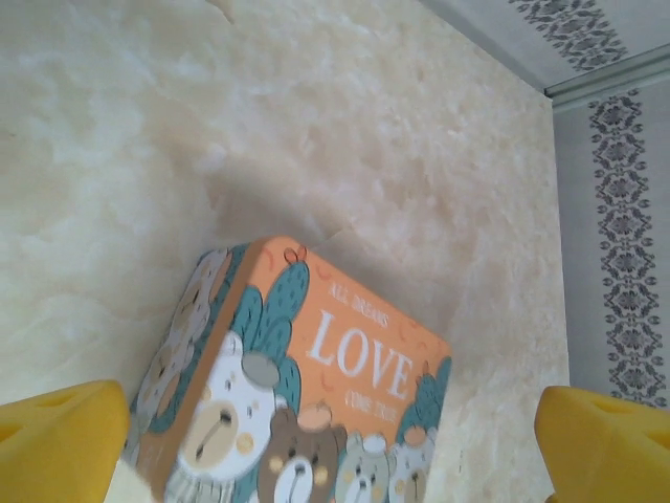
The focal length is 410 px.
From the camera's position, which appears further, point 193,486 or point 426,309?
point 426,309

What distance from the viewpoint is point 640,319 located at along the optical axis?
62.6 centimetres

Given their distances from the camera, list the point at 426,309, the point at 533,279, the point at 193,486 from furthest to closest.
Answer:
the point at 533,279 > the point at 426,309 > the point at 193,486

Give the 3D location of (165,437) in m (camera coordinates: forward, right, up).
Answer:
(0.172, -0.068, -0.077)

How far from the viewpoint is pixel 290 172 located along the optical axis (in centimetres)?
29.9

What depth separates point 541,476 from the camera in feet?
1.78

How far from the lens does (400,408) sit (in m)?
0.25

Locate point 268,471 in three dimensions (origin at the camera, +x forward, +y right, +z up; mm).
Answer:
(185, -27, -98)

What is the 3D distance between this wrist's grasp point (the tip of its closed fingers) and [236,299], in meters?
0.10

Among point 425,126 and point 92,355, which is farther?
point 425,126

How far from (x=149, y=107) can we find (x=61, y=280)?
107 millimetres

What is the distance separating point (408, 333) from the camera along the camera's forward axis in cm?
26.0

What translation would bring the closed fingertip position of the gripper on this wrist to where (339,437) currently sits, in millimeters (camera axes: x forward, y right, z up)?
(122, 5, -62)

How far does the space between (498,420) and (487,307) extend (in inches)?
5.21

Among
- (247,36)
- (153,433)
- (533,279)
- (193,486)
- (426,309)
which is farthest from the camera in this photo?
(533,279)

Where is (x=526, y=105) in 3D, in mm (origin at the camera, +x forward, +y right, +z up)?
(600, 291, 219)

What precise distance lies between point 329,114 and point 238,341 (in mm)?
215

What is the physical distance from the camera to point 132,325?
220 mm

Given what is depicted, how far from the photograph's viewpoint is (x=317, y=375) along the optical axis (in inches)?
8.22

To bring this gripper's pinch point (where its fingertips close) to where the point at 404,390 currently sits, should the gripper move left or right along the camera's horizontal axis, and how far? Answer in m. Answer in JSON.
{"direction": "right", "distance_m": 0.046}

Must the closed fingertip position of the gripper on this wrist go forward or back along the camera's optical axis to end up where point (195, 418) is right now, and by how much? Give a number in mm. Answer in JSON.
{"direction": "forward", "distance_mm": 71}

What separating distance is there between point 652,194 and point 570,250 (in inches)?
5.60

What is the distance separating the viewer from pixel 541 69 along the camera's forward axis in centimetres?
65.2

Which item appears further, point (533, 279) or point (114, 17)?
point (533, 279)

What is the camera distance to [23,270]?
0.624 feet

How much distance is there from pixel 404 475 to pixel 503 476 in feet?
0.99

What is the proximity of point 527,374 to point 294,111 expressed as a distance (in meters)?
0.45
